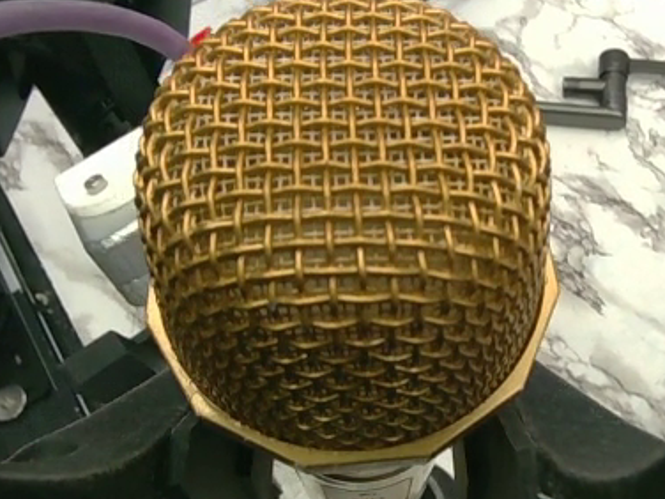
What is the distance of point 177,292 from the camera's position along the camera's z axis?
7.0 centimetres

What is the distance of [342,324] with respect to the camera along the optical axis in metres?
0.061

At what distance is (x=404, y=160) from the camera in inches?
2.51

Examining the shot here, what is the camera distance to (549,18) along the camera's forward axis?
2.394ft

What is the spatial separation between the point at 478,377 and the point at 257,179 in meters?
0.030

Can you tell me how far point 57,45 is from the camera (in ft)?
0.814

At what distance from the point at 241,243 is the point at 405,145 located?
18mm

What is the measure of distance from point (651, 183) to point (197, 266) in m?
0.644

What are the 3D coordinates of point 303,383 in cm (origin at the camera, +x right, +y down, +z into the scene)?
(-0.3, 1.2, 6.6)

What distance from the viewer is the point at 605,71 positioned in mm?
662

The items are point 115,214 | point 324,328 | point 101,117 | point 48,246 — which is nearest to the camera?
point 324,328

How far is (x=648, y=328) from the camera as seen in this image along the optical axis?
56.4 centimetres

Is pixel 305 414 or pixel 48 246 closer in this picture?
pixel 305 414

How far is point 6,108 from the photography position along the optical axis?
0.927 feet

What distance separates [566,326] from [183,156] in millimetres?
553

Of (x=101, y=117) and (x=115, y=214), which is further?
(x=101, y=117)

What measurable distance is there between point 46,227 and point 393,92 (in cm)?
67.9

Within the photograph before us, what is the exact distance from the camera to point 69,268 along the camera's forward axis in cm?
66.3

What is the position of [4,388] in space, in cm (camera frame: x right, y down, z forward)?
(-27.3, 11.5, 60.9)

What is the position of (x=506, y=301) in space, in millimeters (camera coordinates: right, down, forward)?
(17, 5, 67)

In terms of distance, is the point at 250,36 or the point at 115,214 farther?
the point at 115,214

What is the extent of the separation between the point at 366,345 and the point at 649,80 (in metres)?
0.719

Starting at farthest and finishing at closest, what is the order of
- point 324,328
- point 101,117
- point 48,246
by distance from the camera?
point 48,246 → point 101,117 → point 324,328
